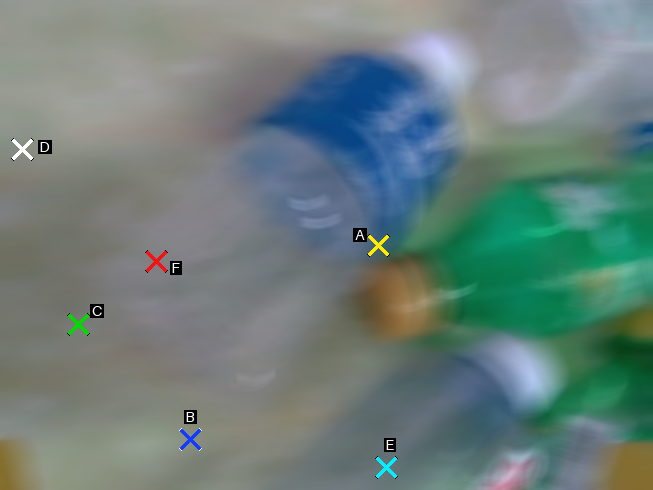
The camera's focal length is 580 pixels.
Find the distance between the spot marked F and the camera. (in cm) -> around 15.4 cm
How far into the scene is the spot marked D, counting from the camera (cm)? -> around 19.9 cm
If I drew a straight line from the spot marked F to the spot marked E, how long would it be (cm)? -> around 8.8 cm
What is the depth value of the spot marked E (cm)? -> around 16.8 cm
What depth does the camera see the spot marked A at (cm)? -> around 18.7 cm
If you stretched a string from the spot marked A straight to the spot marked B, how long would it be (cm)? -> around 9.0 cm
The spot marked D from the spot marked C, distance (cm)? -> around 6.6 cm
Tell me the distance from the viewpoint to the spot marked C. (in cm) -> around 18.9 cm
